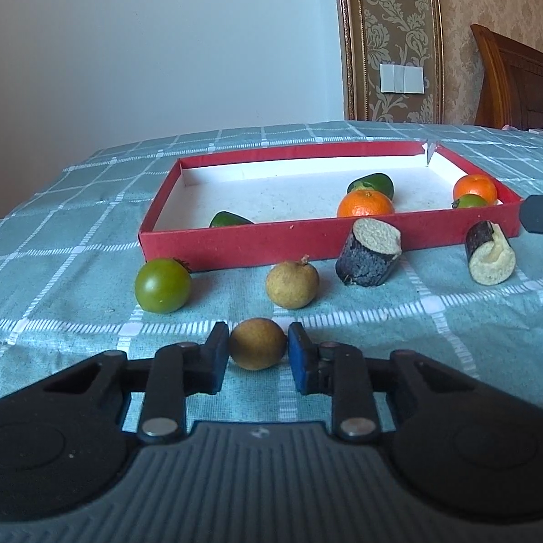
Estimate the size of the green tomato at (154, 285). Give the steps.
True size ≈ 3.3 cm
Endpoints: (134, 285), (190, 285)
Apparent size = 190 - 134 = 56 px
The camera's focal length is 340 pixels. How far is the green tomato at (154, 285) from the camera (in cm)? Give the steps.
Depth = focal length · true size / apparent size = 340 · 3.3 / 56 = 20.0 cm
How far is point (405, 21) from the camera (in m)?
0.795
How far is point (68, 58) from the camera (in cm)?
68.3
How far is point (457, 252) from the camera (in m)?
0.227
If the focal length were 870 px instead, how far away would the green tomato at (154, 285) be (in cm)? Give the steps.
Depth = focal length · true size / apparent size = 870 · 3.3 / 56 = 51.3 cm
